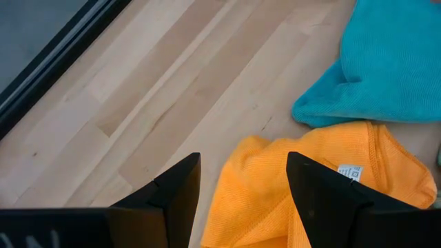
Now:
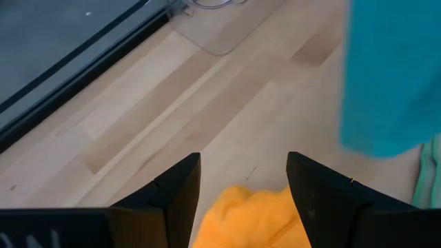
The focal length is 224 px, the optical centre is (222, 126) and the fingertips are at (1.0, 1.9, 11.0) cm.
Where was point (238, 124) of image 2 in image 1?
[251, 72]
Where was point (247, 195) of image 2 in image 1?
[265, 144]
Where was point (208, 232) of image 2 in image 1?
[227, 182]
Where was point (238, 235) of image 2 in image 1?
[258, 182]
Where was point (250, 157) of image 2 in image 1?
[265, 106]
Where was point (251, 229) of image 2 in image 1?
[270, 176]
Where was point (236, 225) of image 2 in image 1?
[255, 173]
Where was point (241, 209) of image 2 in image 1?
[259, 157]
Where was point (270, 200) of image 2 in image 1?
[290, 146]
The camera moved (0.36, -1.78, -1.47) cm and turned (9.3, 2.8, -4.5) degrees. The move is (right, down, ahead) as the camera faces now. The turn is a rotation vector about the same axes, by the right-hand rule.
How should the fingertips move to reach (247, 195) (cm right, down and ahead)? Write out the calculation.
Same point in image 1: (265, 144)
Lens distortion: small
Corrected for the turn = (265, 144) rotated by (-9.3, -2.8, 4.5) degrees = (252, 184)
Shift in y = 184 - 195 = -11 px
Pixels from centre = 184 - 126 = 58 px
Depth = (focal length · move down - pixels from centre · move ahead) / shift = (224 · (-1.78) - 58 · (-1.47)) / (-11) = (-398.72 - (-85.26)) / (-11) = -313.46 / (-11) = 28.5 cm
Right of the camera = (x - centre x) · depth / focal length = (247 - 222) · 28.5 / 224 = 3.2 cm
Down from the camera = (y - centre y) · depth / focal length = (195 - 126) · 28.5 / 224 = 8.8 cm
Offset = (right, down, depth) - fingertips = (3.2, 8.8, 28.5) - (1.0, 1.9, 11.0) = (2.2, 6.9, 17.5) cm
Between the fingers? no
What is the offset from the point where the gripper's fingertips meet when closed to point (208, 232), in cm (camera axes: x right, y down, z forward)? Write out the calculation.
Same point in image 1: (227, 182)
Lens distortion: small
Corrected for the turn = (227, 182) rotated by (-9.3, -2.8, 4.5) degrees = (210, 222)
Shift in y = 222 - 232 = -10 px
Pixels from centre = 222 - 126 = 96 px
Depth = (focal length · move down - pixels from centre · move ahead) / shift = (224 · (-1.78) - 96 · (-1.47)) / (-10) = (-398.72 - (-141.12)) / (-10) = -257.6 / (-10) = 25.8 cm
Right of the camera ≈ -1.6 cm
Down from the camera ≈ 12.4 cm
Offset = (right, down, depth) - fingertips = (-1.6, 12.4, 25.8) - (1.0, 1.9, 11.0) = (-2.6, 10.5, 14.8) cm
Between the fingers? no
